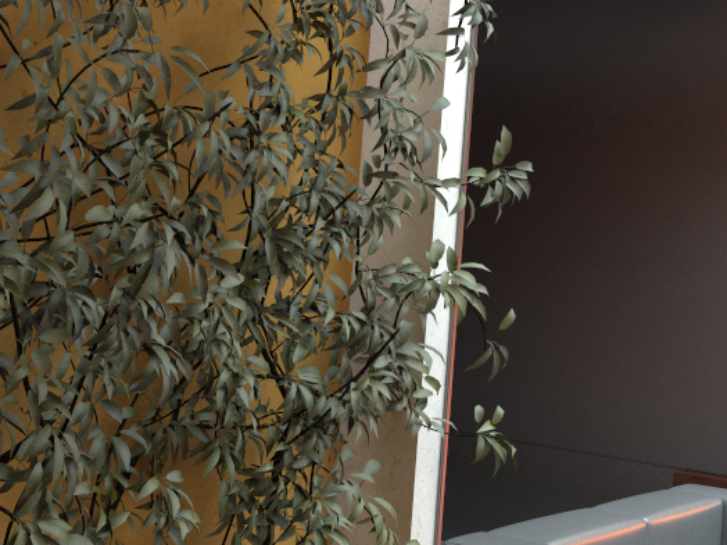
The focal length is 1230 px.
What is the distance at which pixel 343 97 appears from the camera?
302cm

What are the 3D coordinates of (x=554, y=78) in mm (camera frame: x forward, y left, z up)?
(6608, -1016, 1039)

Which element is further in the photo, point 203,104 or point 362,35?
point 362,35

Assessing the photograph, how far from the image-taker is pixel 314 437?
2.74m

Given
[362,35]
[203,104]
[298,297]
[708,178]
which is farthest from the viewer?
[708,178]

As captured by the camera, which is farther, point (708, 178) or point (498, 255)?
point (498, 255)

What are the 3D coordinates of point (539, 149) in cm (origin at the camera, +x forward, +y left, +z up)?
(664, -94, 66)

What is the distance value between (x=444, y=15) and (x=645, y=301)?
3.35 m

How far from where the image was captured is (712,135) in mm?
6107

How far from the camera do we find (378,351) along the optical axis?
9.16 ft

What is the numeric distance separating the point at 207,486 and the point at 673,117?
4.00 m

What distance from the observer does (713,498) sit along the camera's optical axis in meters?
4.98

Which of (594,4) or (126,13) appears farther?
(594,4)

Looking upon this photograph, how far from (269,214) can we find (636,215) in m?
3.61

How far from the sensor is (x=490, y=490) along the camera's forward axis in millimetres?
6738

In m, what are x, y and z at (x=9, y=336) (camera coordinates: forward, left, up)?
(2.44, 0.71, -0.13)

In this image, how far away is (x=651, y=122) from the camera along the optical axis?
6.29 metres

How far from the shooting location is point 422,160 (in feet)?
9.88

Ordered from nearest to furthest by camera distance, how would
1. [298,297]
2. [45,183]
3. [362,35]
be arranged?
[45,183] → [298,297] → [362,35]

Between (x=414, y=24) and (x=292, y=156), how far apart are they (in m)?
0.58

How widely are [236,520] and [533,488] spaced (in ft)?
13.3

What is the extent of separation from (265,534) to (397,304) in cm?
63

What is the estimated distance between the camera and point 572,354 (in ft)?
21.3
